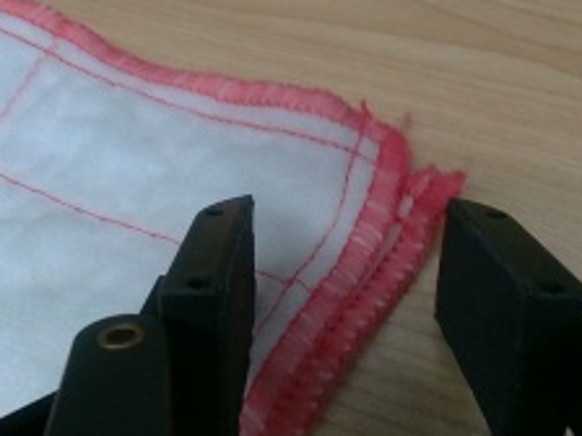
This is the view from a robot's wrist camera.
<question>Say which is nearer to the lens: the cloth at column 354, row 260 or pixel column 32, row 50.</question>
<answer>The cloth at column 354, row 260, it seems.</answer>
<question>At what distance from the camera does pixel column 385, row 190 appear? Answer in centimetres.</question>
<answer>Approximately 12.1 cm.</answer>
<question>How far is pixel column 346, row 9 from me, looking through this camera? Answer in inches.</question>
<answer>Around 6.2 in.</answer>
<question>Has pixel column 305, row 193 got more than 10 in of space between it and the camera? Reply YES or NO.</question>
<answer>NO</answer>
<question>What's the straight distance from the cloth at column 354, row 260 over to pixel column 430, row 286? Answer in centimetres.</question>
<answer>I get 1.6 cm.</answer>
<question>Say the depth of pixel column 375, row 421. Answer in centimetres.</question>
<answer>About 10.4 cm from the camera.</answer>
